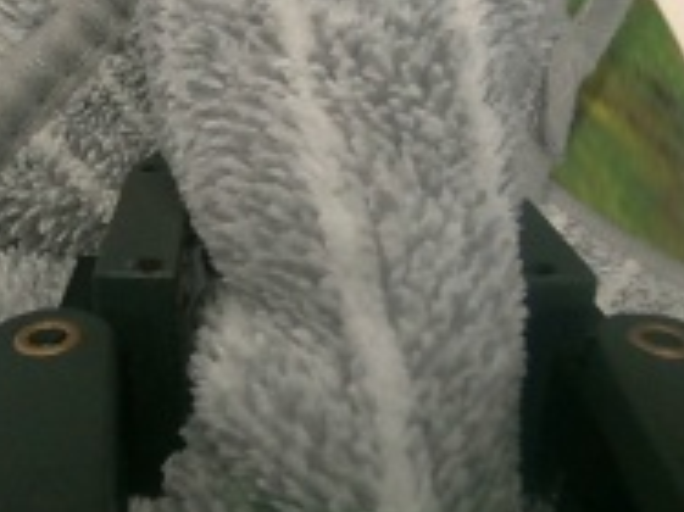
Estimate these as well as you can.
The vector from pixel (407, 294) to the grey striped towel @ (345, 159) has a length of 1.4 cm.
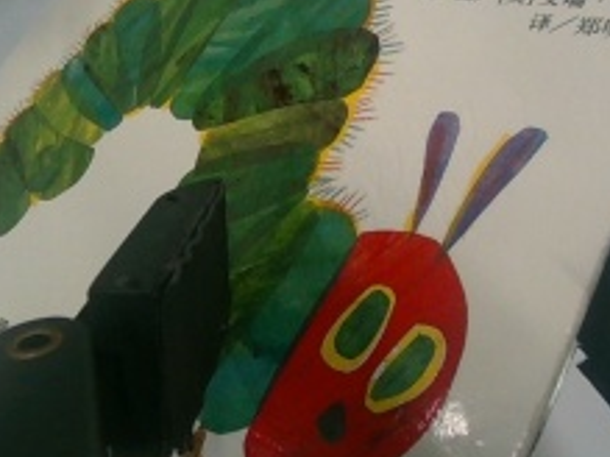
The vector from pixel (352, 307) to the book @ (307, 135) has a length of 3.5 cm.
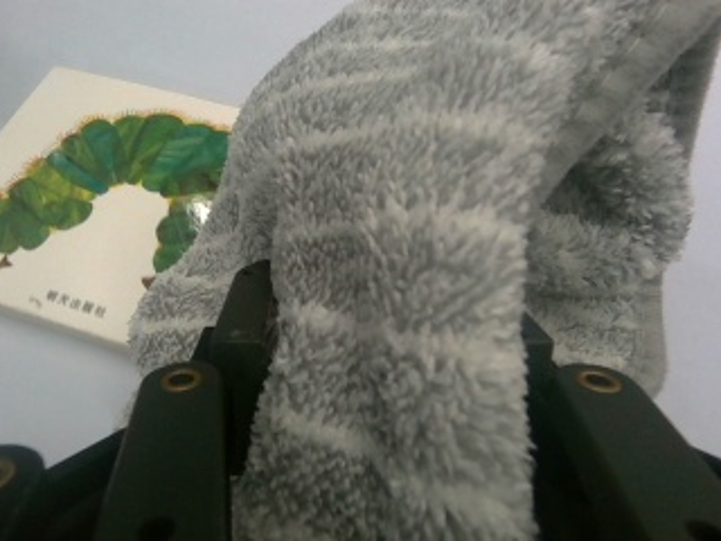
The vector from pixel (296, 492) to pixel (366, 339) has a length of 2.3 cm.
